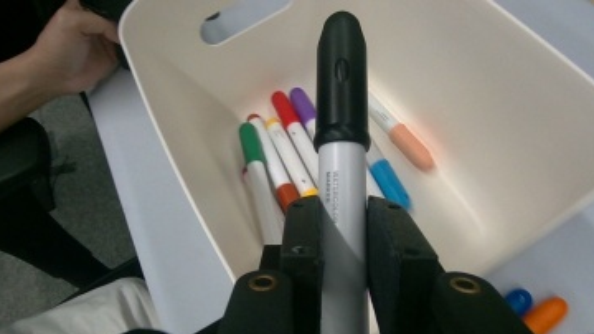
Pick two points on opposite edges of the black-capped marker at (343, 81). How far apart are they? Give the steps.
Real size ≈ 1.6 cm
Endpoints: (317, 81), (367, 81)
Apparent size = 367 − 317 = 50 px
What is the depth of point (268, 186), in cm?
30.0
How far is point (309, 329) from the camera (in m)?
0.075
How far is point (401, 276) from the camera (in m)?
0.071
